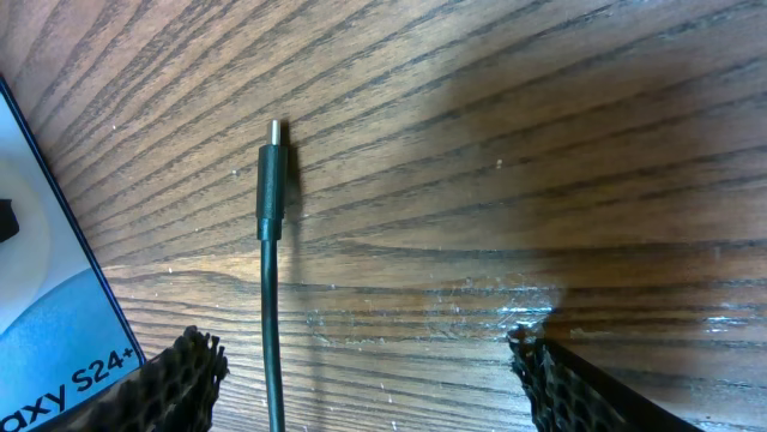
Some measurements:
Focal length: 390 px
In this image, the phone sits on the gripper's left.
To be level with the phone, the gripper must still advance 2.2 in.
